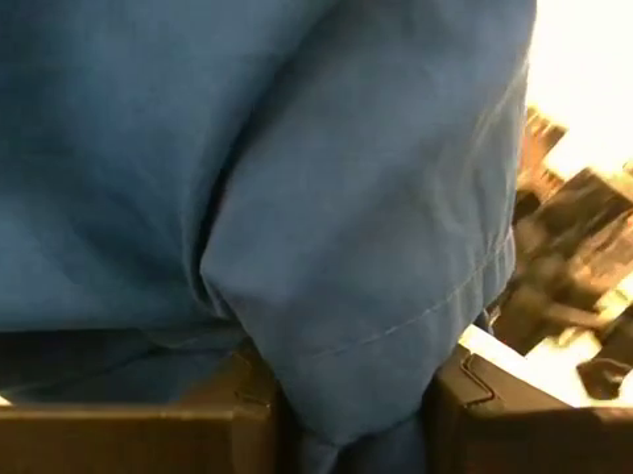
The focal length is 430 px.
<question>Give me the depth of the surface at (29, 298). Answer in centimeters. Roughly is fine. Tell me briefly.</question>
<answer>The depth is 8 cm.</answer>
<question>Find the real distance, not the image one, between the surface at (96, 254) and the surface at (298, 274). Answer in centimeters. Roughly is fine. Tell me briefly.</question>
<answer>Approximately 4 cm.</answer>
<question>Estimate, in the real 3D scene, the distance from the surface at (29, 298) to the surface at (464, 232). Answer in centimeters. Roughly is fine. Tell me briefly.</question>
<answer>It's about 8 cm.</answer>
<question>Looking at this photo, what's the depth of the surface at (319, 146)? Answer in centimeters. Roughly is fine. Tell me briefly.</question>
<answer>Approximately 6 cm.</answer>
<question>Estimate depth: the surface at (96, 254). Answer in centimeters. Roughly is fine. Tell me briefly.</question>
<answer>Approximately 8 cm.</answer>
